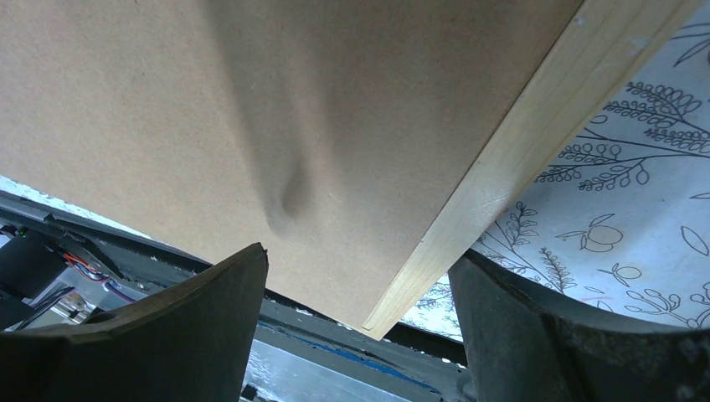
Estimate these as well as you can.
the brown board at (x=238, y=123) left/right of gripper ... left
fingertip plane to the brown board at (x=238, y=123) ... 1.7 centimeters
